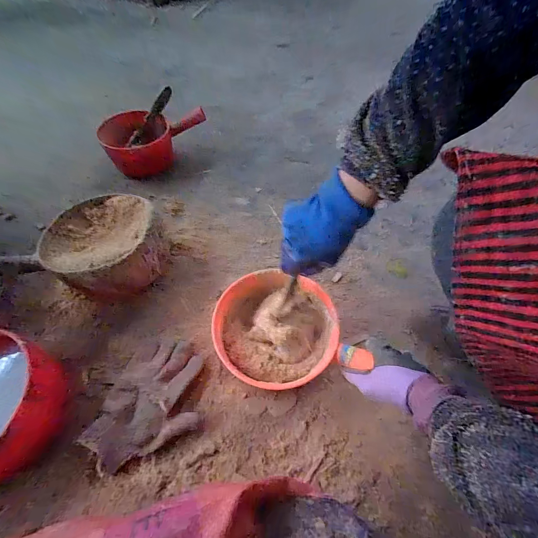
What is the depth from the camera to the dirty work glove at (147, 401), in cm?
44.7
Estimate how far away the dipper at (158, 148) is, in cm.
79.5
